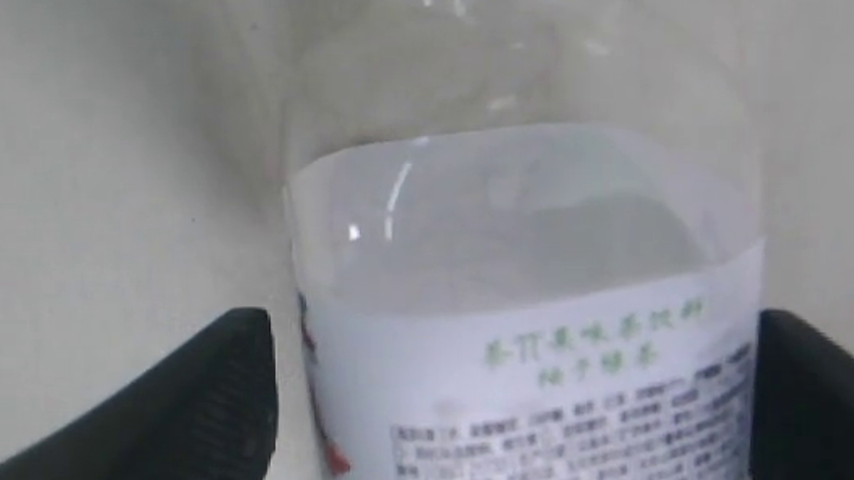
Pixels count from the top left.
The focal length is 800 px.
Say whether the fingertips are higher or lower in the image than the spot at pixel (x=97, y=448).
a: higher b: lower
a

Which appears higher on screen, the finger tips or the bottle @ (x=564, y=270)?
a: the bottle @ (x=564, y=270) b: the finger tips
a

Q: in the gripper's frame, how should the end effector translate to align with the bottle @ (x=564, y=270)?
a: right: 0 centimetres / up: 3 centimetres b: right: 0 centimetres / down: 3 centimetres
a

